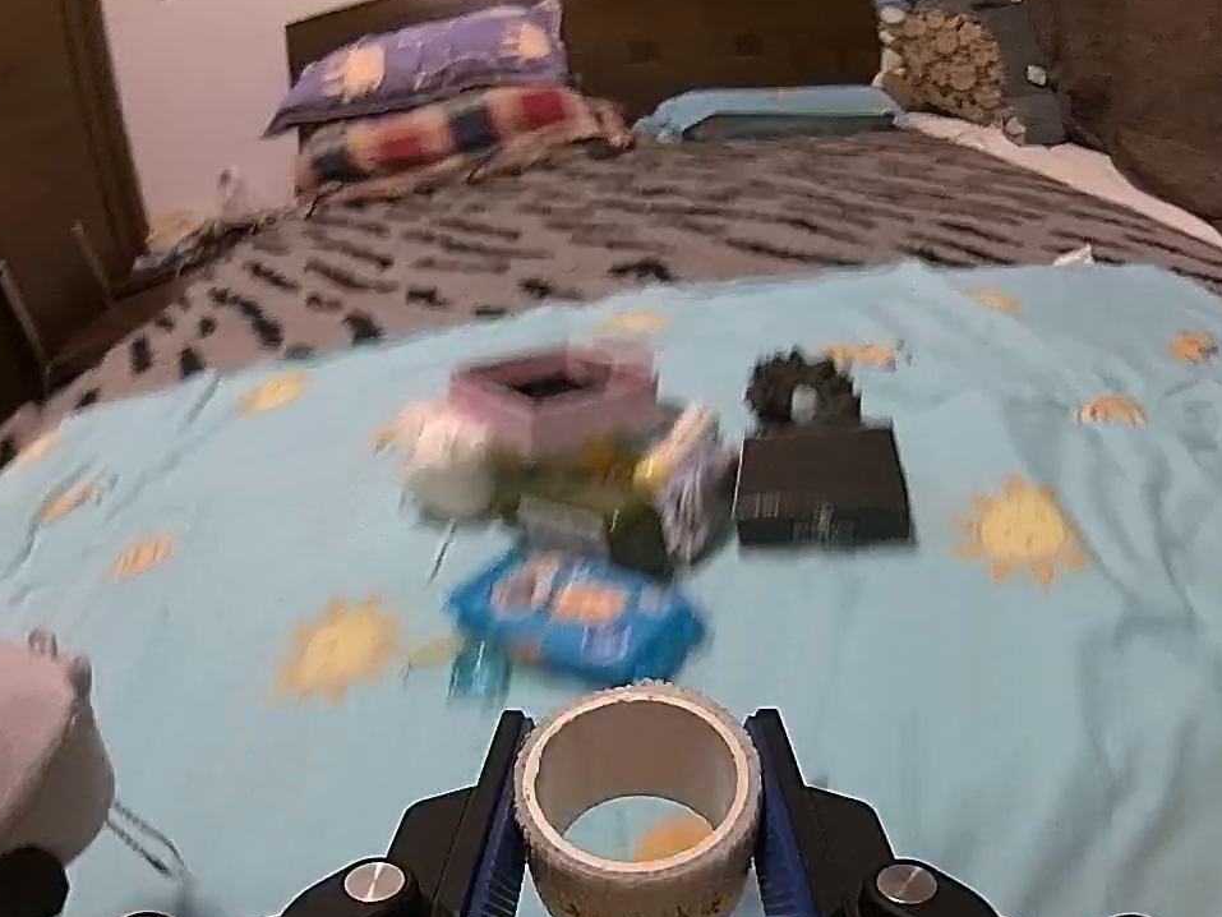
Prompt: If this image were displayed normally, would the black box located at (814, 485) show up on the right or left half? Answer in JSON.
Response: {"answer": "right"}

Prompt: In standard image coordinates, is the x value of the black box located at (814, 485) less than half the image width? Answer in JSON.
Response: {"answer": "no"}

